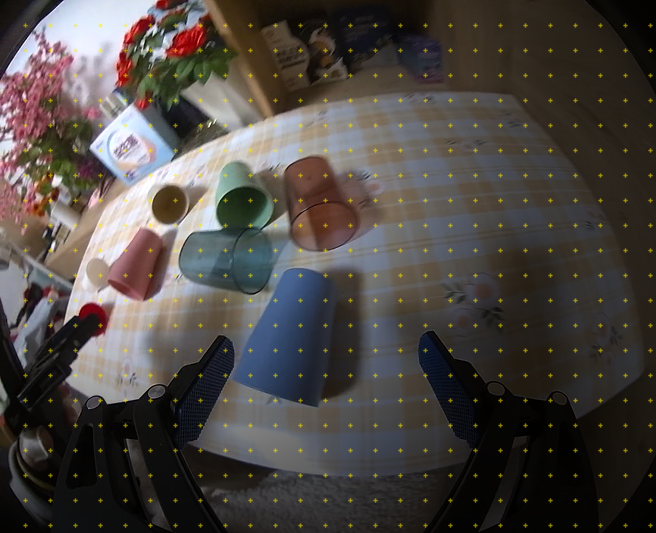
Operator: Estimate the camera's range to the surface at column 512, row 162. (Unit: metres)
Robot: 0.262
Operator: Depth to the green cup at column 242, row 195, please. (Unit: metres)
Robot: 0.342
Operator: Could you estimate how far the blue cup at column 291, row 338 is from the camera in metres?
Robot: 0.179
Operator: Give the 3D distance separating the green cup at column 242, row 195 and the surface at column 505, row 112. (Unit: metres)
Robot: 0.498
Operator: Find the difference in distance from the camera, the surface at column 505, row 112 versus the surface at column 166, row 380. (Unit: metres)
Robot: 0.057
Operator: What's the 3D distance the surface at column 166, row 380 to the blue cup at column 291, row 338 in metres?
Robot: 0.212
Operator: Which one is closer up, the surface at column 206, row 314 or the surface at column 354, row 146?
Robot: surface at column 206, row 314
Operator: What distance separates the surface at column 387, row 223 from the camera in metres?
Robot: 0.269
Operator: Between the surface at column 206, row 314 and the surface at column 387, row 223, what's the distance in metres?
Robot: 0.237
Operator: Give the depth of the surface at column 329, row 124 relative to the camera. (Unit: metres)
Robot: 0.397
